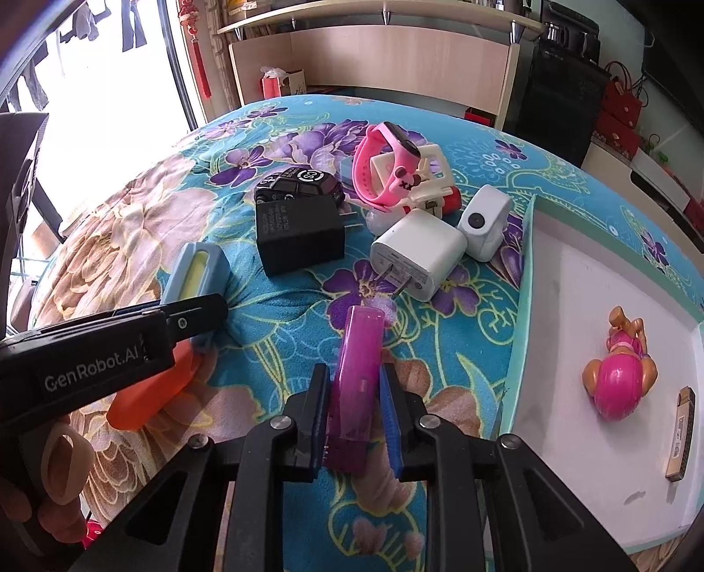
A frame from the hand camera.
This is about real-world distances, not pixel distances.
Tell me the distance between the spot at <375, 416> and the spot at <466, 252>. 11.7 centimetres
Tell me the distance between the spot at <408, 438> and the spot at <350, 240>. 13.4 centimetres
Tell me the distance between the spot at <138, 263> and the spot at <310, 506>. 21.9 centimetres
